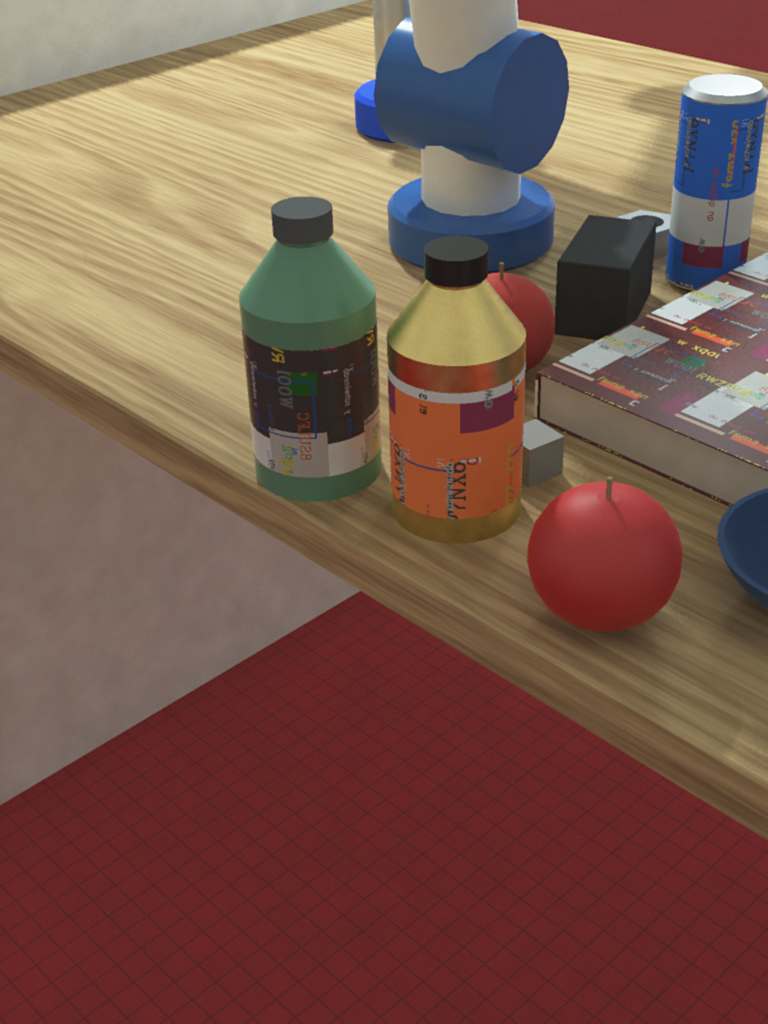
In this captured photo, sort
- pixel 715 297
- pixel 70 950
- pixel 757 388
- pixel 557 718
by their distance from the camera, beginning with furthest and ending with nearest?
pixel 557 718, pixel 70 950, pixel 715 297, pixel 757 388

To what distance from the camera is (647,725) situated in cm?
57.9

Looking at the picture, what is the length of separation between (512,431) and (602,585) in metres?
0.110

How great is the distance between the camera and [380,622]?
199.7cm

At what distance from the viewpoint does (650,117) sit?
4.040 ft

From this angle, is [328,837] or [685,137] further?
[328,837]

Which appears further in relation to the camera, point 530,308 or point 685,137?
point 685,137

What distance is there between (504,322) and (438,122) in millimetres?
325

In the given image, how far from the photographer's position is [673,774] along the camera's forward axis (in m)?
0.580

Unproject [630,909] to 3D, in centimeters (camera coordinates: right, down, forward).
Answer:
(27.9, 45.1, 154.8)

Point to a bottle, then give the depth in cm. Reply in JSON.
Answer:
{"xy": [311, 360], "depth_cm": 67.5}

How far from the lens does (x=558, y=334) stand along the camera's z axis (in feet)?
2.868

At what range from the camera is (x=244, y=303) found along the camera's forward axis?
2.234ft

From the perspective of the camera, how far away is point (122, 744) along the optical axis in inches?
70.80

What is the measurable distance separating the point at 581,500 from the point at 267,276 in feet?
0.640

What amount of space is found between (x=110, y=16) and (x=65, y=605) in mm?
683

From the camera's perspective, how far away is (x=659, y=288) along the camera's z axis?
3.048 feet

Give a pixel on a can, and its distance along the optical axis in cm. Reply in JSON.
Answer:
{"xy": [714, 178], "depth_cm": 87.0}

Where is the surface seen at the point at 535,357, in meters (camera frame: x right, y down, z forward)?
(0.089, -0.091, 0.805)
